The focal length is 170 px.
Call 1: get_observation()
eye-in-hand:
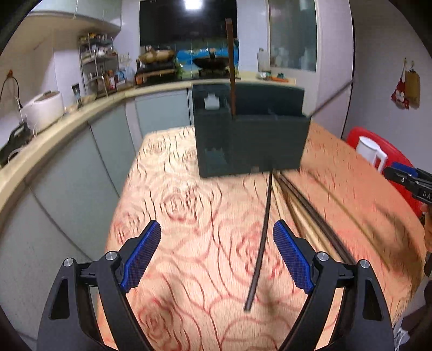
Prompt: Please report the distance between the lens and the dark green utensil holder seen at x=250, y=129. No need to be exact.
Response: Around 25 centimetres

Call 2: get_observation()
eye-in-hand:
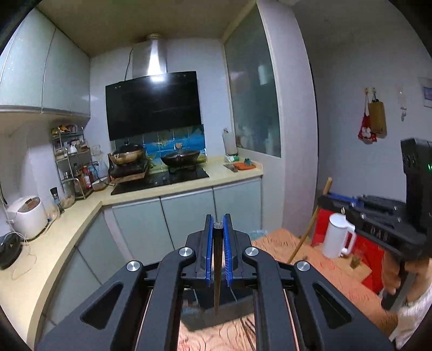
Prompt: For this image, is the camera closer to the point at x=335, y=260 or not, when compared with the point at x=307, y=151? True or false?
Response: True

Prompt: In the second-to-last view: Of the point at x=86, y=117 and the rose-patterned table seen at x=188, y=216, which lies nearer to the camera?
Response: The rose-patterned table seen at x=188, y=216

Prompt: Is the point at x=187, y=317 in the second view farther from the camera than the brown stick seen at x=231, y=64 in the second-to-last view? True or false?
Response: True

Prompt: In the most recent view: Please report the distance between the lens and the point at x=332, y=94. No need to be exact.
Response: Around 156 centimetres

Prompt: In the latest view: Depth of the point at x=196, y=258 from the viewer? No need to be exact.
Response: Around 8 centimetres

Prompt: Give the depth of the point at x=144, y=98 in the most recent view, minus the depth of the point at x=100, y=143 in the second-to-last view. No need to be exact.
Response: 54 centimetres

